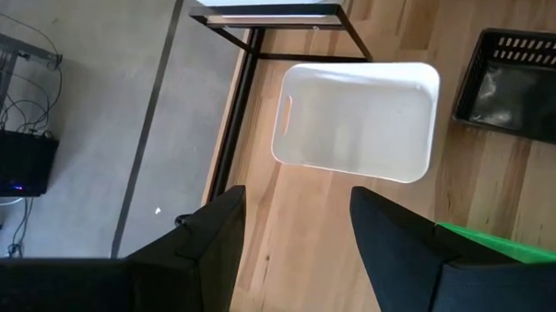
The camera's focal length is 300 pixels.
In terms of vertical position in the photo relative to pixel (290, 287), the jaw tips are further up.
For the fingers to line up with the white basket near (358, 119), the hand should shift 109 mm right.
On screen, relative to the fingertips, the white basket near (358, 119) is higher.
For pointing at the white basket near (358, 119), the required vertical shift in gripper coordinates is down.
